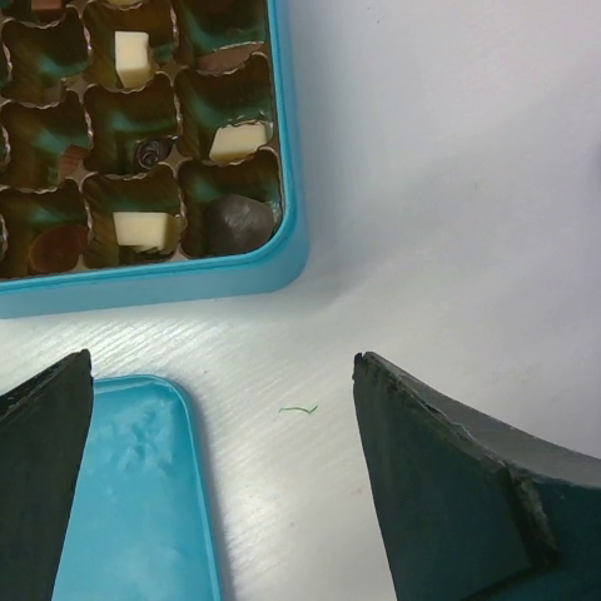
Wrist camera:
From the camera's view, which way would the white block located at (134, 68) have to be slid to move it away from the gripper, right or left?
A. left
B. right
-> A
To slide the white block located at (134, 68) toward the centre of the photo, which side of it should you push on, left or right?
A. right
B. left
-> B
